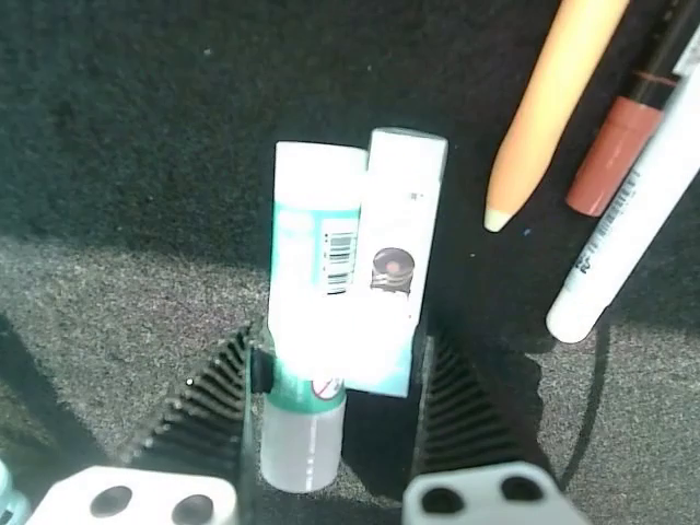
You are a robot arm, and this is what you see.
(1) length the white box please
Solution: approx. 0.064 m
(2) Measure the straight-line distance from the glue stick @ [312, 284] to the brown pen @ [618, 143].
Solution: approx. 0.074 m
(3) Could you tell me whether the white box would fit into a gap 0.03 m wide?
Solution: yes
